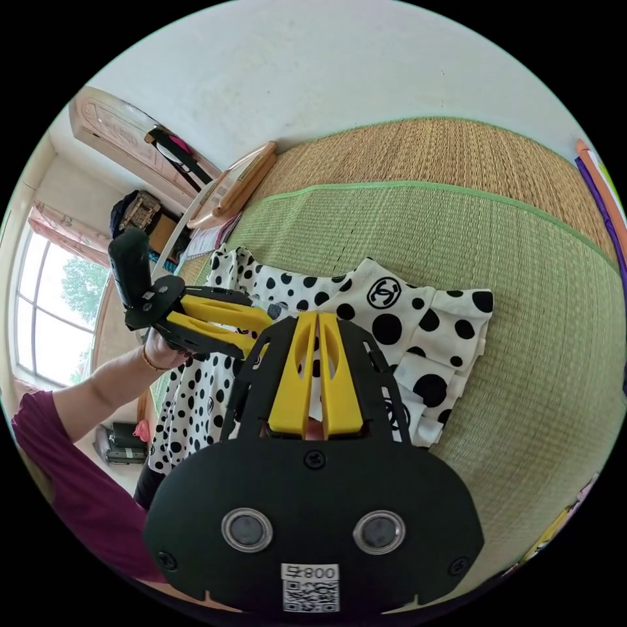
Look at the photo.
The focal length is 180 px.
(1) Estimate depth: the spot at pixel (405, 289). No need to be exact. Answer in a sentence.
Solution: The camera is 146 mm from the spot at pixel (405, 289).
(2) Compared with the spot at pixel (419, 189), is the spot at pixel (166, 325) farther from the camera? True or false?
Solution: False.
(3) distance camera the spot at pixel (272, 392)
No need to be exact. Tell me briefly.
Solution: Roughly 69 mm from the viewpoint.
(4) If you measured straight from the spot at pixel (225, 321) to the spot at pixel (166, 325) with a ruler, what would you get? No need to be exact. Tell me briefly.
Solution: 58 mm or so.
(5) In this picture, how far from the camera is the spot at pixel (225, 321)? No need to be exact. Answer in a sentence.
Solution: I'd estimate 167 mm.
